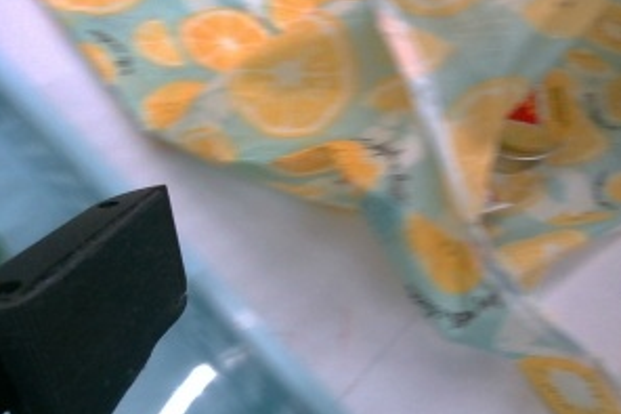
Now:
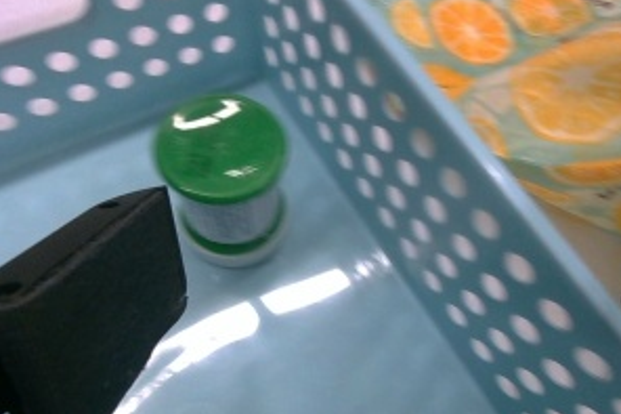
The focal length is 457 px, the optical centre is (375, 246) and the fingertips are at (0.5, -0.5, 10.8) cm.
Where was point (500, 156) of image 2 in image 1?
[229, 160]
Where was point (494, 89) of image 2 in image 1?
[210, 96]
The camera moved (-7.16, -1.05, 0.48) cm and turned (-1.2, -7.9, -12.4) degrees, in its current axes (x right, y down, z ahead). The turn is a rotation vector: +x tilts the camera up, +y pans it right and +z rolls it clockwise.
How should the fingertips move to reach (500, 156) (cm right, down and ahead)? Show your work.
Match in image 1: (229, 160)
Lens distortion: small
With the camera's turn undone = (229, 160) rotated by (1.2, 7.9, 12.4) degrees = (317, 131)
Shift in x = 317 - 500 = -183 px
Pixels from centre = 317 - 375 = -58 px
Depth = (focal length * move right - pixels from centre * move ahead) / shift = (457 * (-7.16) - (-58) * 0.48) / (-183) = (-3272.12 - (-27.84)) / (-183) = -3244.28 / (-183) = 17.7 cm
Right of the camera = (x - centre x) * depth / focal length = (500 - 375) * 17.7 / 457 = 4.8 cm
Down from the camera = (y - centre y) * depth / focal length = (156 - 246) * 17.7 / 457 = -3.5 cm
Offset = (right, down, depth) - fingertips = (4.8, -3.5, 17.7) - (0.5, -0.5, 10.8) = (4.3, -3.0, 6.9) cm
Between the fingers? no
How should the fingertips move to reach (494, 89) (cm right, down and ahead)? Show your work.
Match in image 1: (210, 96)
Lens distortion: small
With the camera's turn undone = (210, 96) rotated by (1.2, 7.9, 12.4) degrees = (312, 66)
Shift in x = 312 - 494 = -182 px
Pixels from centre = 312 - 375 = -63 px
Depth = (focal length * move right - pixels from centre * move ahead) / shift = (457 * (-7.16) - (-63) * 0.48) / (-182) = (-3272.12 - (-30.24)) / (-182) = -3241.88 / (-182) = 17.8 cm
Right of the camera = (x - centre x) * depth / focal length = (494 - 375) * 17.8 / 457 = 4.6 cm
Down from the camera = (y - centre y) * depth / focal length = (89 - 246) * 17.8 / 457 = -6.1 cm
Offset = (right, down, depth) - fingertips = (4.6, -6.1, 17.8) - (0.5, -0.5, 10.8) = (4.1, -5.6, 7.0) cm
Between the fingers? no
